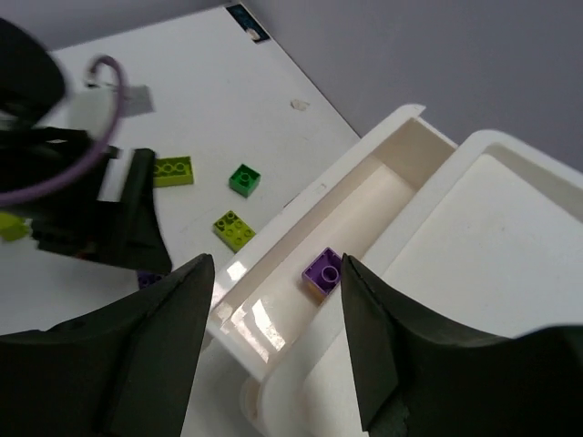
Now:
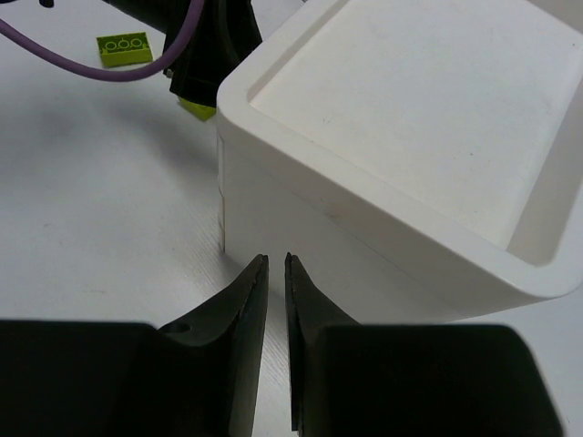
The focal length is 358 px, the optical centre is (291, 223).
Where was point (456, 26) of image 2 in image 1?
[524, 277]
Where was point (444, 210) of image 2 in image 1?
out of view
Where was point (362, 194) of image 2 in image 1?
out of view
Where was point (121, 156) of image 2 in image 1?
hidden
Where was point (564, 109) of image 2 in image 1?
out of view
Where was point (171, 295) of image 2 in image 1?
out of view
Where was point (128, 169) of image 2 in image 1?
hidden
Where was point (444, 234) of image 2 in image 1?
out of view
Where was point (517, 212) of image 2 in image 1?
out of view
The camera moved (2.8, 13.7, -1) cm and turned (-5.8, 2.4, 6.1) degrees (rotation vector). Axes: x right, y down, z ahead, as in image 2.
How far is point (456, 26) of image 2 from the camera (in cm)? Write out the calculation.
Match in image 1: (524, 277)
Lens distortion: small
With the camera's turn undone = (524, 277) rotated by (5.8, -2.4, -6.1) degrees = (504, 216)
Disparity in y = 216 − 26 = 190 px
Pixels from centre = 216 − 223 = -7 px
Depth = (focal length × move down − pixels from centre × move ahead) ÷ disparity = (358 × 13.7 − (-7) × (-1)) ÷ 190 = (4904.6 − 7) ÷ 190 = 4897.6 ÷ 190 = 25.8 cm
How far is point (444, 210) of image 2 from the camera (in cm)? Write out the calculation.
Match in image 1: out of view, so can't triangulate
Depth ≈ 19.6 cm
